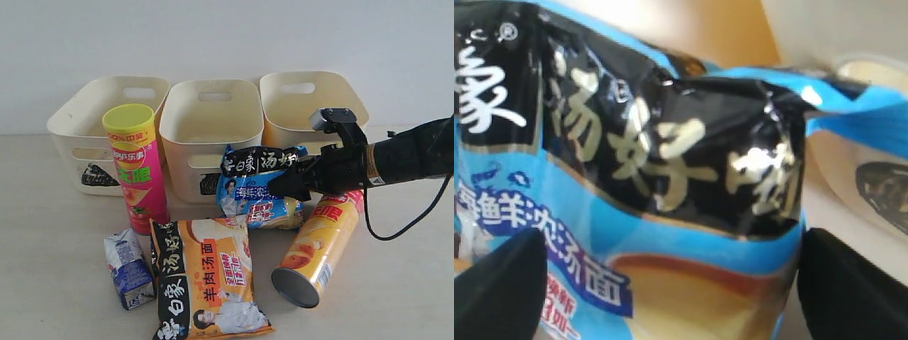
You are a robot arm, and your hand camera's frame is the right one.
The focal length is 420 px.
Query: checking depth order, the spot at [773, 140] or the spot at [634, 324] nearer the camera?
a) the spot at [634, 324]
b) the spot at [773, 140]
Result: b)
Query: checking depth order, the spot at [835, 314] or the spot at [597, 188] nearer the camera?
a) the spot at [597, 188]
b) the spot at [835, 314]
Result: b)
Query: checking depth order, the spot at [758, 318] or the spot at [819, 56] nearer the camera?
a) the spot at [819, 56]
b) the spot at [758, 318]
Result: a)
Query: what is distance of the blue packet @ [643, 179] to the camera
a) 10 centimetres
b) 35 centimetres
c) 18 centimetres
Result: a)
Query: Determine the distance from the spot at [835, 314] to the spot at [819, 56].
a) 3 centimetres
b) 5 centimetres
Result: b)
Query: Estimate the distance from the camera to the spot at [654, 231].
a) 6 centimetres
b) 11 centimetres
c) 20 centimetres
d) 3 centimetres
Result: b)
